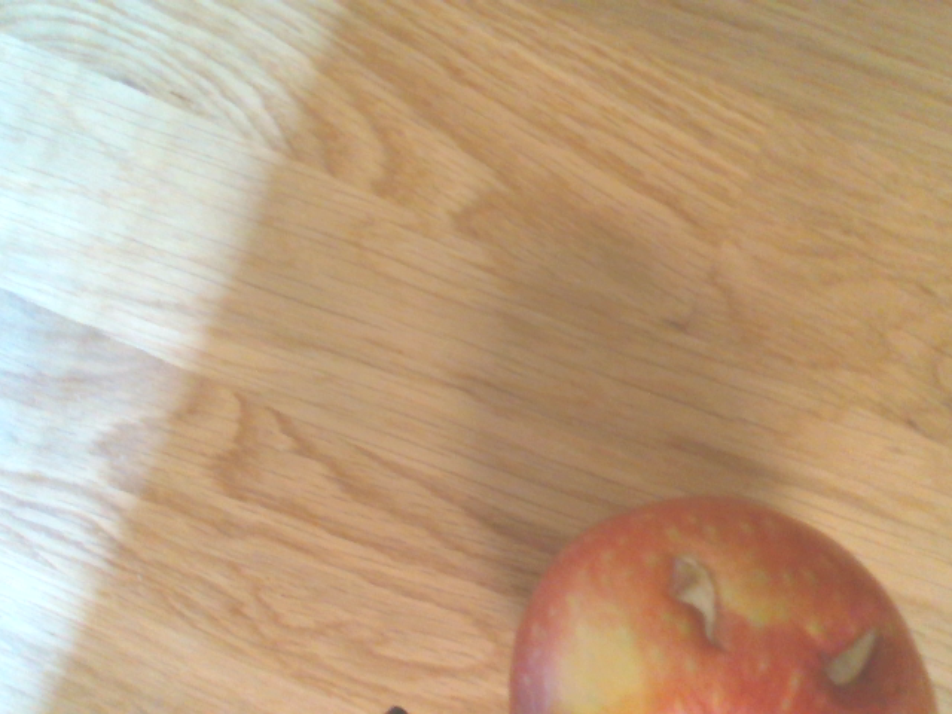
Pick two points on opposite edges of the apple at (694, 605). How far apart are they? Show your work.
True size ≈ 6.0 cm
Opposite edges: (527, 605), (893, 605)
Apparent size = 893 - 527 = 366 px
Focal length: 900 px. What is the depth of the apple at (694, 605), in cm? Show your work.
Distance from the camera = focal length × true size / apparent size = 900 × 6.0 / 366 = 14.8 cm
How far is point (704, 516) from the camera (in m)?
0.153
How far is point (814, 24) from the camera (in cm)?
19.7
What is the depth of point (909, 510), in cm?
19.9
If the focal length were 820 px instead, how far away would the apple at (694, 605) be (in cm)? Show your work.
Distance from the camera = focal length × true size / apparent size = 820 × 6.0 / 366 = 13.4 cm
